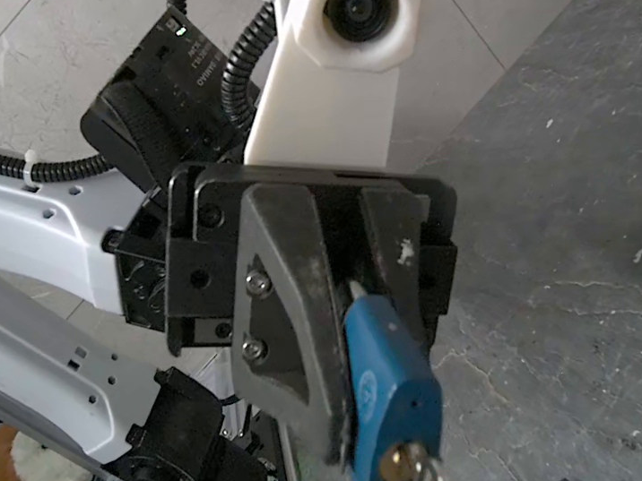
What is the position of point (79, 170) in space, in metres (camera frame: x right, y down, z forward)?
(-0.129, -0.036, 0.332)

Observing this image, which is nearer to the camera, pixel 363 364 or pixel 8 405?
pixel 363 364

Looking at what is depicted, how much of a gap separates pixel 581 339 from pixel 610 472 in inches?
3.48

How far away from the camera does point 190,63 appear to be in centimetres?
24.8

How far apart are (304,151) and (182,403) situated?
0.346m

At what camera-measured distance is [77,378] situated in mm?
450

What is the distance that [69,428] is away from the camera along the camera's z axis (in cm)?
46.2

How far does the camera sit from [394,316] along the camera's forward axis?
142mm

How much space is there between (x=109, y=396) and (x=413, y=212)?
347 mm

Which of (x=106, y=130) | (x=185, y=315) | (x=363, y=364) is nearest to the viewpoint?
(x=363, y=364)

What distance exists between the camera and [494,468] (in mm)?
391

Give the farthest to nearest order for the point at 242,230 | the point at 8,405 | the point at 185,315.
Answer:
the point at 8,405 → the point at 185,315 → the point at 242,230

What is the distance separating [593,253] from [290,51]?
0.334m

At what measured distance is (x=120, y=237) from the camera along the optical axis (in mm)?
319

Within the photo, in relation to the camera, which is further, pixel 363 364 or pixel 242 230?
pixel 242 230

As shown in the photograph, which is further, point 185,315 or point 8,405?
point 8,405

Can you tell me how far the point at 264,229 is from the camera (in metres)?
0.173

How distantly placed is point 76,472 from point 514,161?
2.292 feet

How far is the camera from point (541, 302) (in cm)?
44.4

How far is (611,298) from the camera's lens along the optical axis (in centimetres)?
39.8

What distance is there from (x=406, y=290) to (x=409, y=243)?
17 millimetres

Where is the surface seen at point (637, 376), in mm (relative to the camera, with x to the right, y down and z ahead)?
(189, 75, 352)

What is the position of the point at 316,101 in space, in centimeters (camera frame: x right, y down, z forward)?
(-0.1, -4.2, 19.1)
